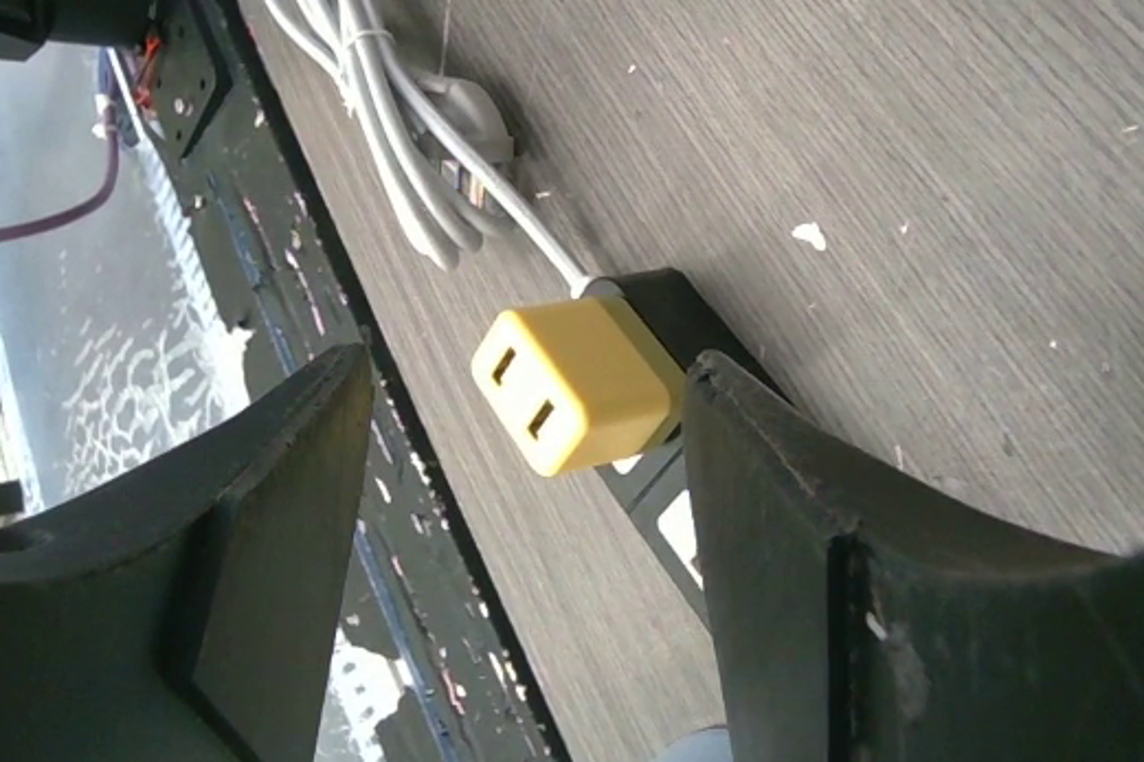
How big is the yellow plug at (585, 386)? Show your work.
Physical size ≈ 4.6 cm
Edges: (531, 307), (631, 454)
Size in the image = √((631 − 531)² + (454 − 307)²) = 178 px
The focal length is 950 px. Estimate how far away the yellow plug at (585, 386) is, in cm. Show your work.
Distance from the camera = focal length × physical size / size in the image = 950 × 4.6 / 178 = 24.6 cm
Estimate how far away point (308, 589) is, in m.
0.110
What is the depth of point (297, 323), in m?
0.463
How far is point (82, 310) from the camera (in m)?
0.672
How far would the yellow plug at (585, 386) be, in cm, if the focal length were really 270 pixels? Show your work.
Distance from the camera = focal length × physical size / size in the image = 270 × 4.6 / 178 = 7.0 cm
